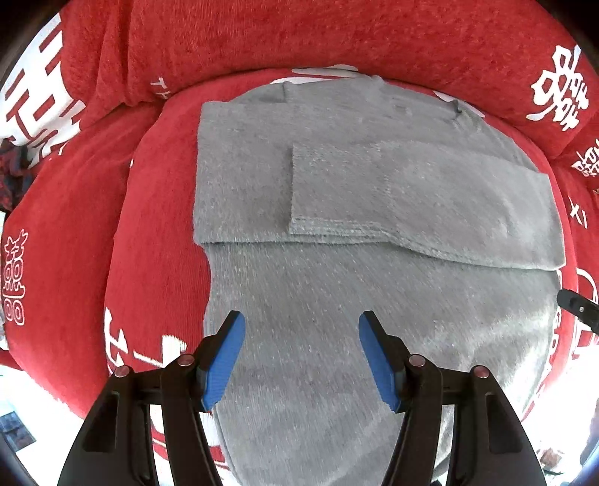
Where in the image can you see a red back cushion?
(300,37)

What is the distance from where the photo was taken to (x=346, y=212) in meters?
0.159

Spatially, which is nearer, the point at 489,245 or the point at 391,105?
the point at 489,245

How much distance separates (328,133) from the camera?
0.183 m

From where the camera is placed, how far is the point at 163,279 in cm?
17.4

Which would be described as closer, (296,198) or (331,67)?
(296,198)

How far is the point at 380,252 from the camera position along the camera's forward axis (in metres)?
0.166

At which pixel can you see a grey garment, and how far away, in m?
(337, 299), 0.158 m

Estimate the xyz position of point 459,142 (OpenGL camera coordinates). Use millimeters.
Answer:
(182, 129, -197)

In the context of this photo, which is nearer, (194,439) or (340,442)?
(194,439)

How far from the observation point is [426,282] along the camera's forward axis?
0.526 feet

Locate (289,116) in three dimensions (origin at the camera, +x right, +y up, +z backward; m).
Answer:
(-0.010, 0.128, -0.187)

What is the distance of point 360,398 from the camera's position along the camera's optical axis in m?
0.143

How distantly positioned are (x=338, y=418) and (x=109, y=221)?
31.7 centimetres

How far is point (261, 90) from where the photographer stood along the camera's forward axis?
0.665ft

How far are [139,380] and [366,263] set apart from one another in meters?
0.155

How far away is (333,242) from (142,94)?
33.9cm

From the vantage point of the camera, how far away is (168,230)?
183mm

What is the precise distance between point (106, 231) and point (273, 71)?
0.287 m
